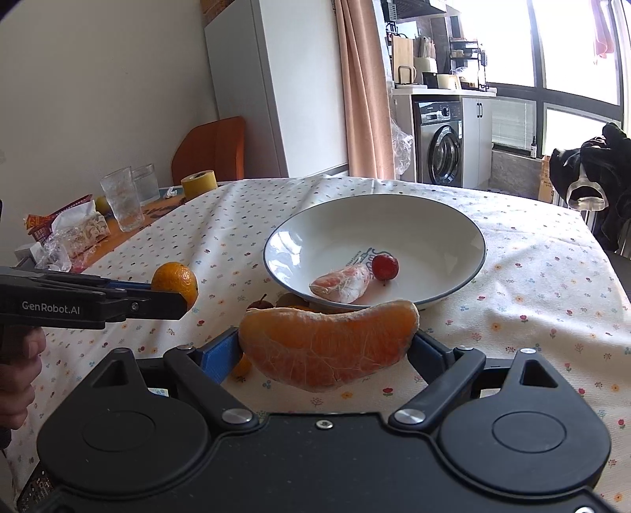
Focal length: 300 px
Query: need width of the peeled pomelo segment at (329,347)
(Unit: mm) No need to be exact. Leave out the unit.
Result: 32
Query: Now find how far the small red fruit at (385,266) is from the wide white bowl at (454,221). (Unit: mm) No need to be exact. Leave out the unit.
Result: 99
Query: Can you estimate how far the pink-fleshed segment at (342,283) is from the washing machine at (442,148)? (Unit: mm) No need to be exact. Leave out the unit.
Result: 1802
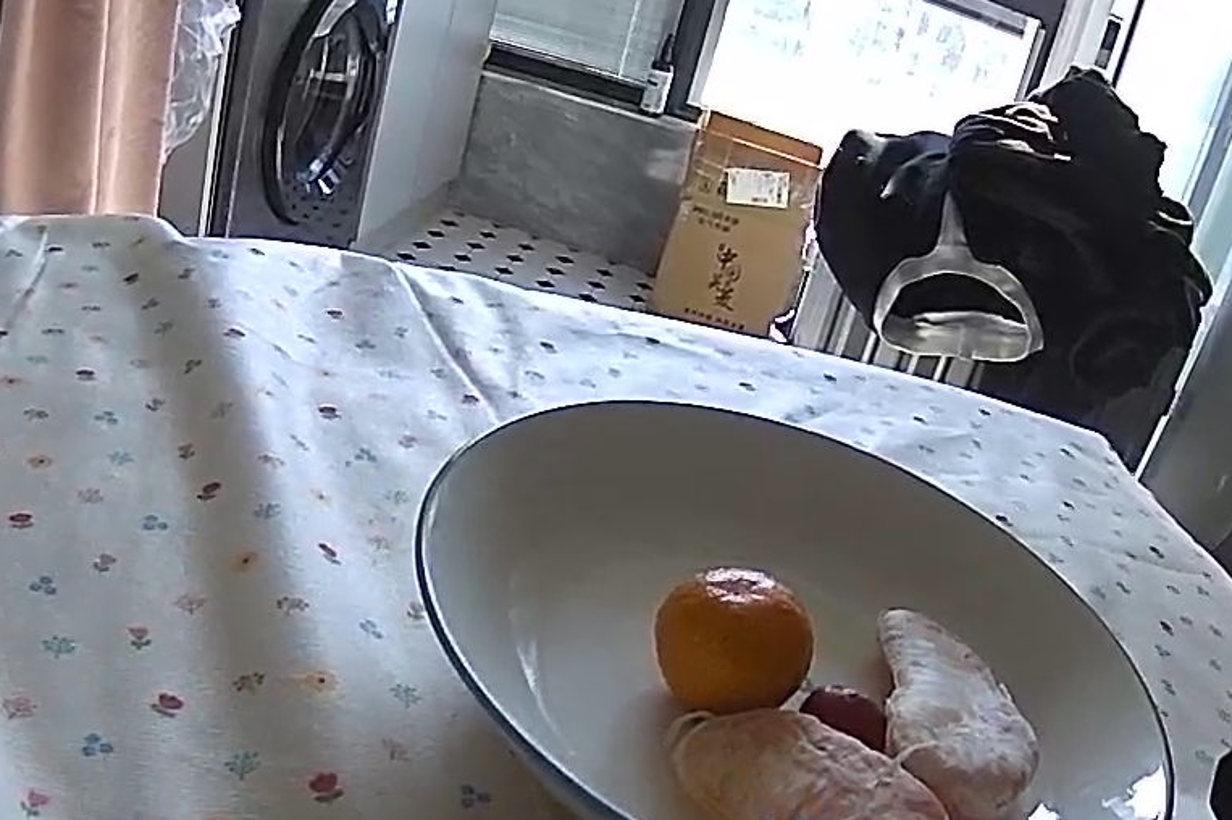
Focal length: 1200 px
Query: need width of the whole mandarin
(Unit: mm) No need to be exact. Leave out the unit.
Result: 39
Query: Now find how far the small red fruit at (850,717) is from the white plate at (575,515). (Unit: mm) No need to be exact. Leave out the unit.
Result: 98
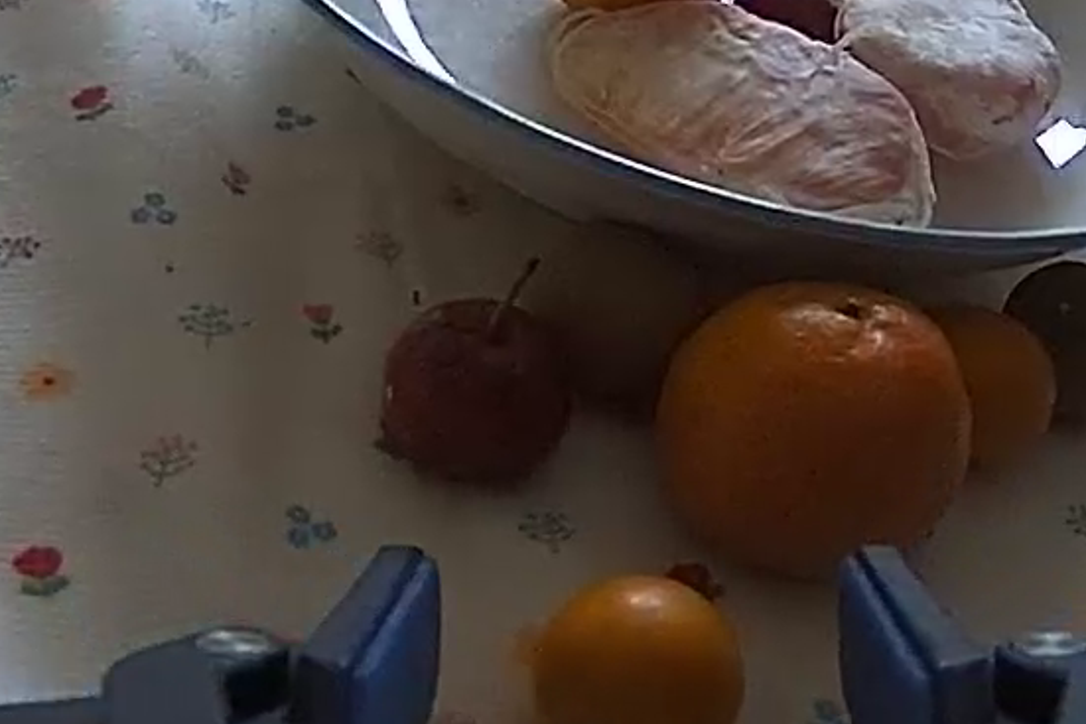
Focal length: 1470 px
Query: need width of the small red fruit
(Unit: mm) No need to be exact. Leave out the unit.
Result: 29
